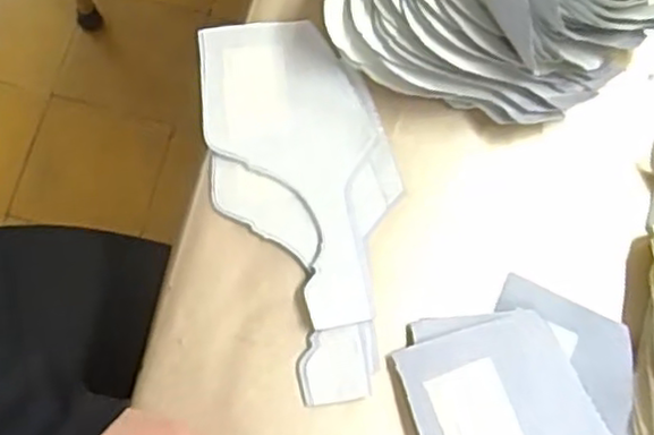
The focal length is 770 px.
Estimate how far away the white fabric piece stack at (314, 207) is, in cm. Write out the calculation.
Edges: (287, 22), (331, 404)
Physical size ≈ 21.2 cm
Size in the image = √((331 − 287)² + (404 − 22)²) = 385 px
Depth = focal length × physical size ÷ size in the image = 770 × 21.2 ÷ 385 = 42.4 cm
